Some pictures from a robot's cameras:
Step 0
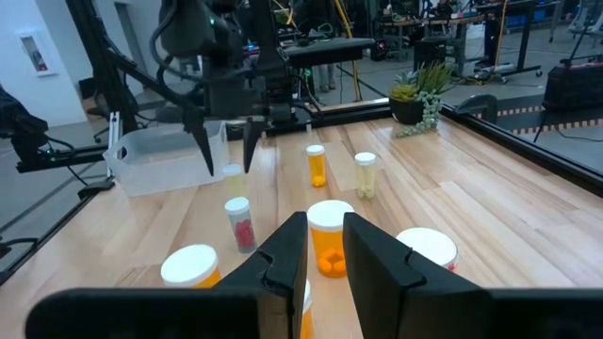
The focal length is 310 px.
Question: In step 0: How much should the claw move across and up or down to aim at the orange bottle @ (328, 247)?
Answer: Right by 1.9 cm, down by 11.3 cm.

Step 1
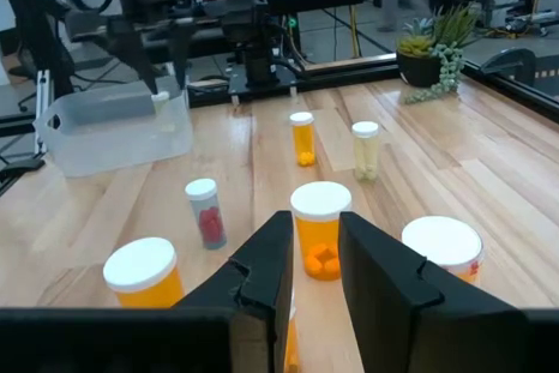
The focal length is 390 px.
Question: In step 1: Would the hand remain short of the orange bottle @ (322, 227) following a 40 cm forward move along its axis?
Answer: No.

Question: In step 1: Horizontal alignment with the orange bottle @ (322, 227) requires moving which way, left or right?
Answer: Right.

